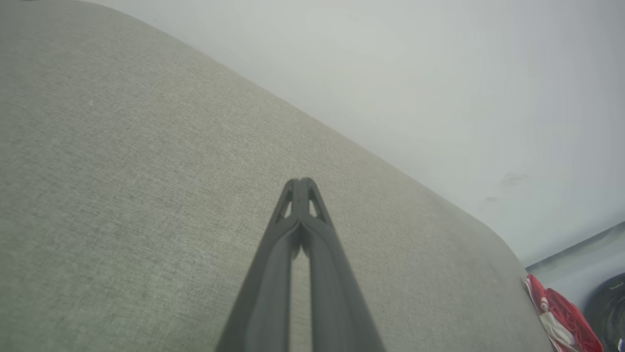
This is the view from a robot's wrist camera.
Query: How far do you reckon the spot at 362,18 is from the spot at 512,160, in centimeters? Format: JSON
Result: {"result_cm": 62.4}
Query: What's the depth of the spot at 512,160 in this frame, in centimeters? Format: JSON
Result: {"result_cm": 71.9}
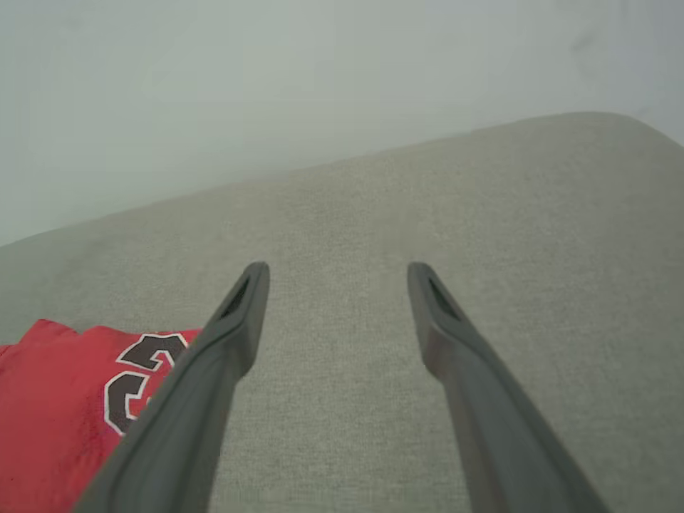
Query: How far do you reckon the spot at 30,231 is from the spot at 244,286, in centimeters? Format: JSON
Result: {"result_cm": 106.8}
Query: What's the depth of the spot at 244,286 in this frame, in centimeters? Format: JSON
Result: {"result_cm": 9.6}
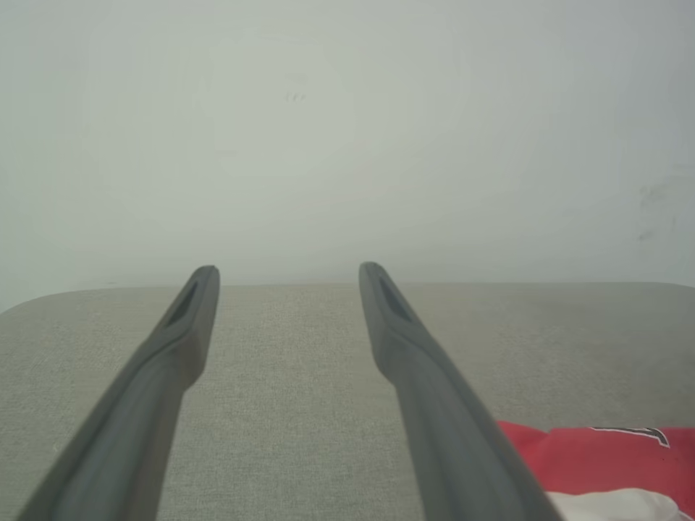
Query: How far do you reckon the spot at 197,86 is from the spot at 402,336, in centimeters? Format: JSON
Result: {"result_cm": 60.0}
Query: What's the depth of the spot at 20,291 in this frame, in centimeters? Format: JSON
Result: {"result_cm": 64.7}
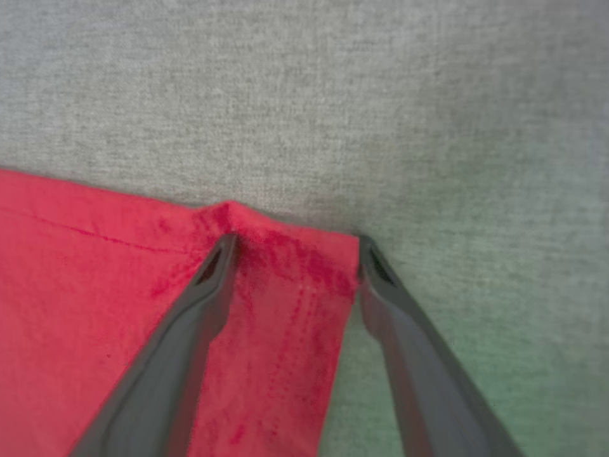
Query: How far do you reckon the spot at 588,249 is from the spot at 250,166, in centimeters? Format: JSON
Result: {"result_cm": 8.2}
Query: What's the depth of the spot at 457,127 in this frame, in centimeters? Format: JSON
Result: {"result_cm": 7.4}
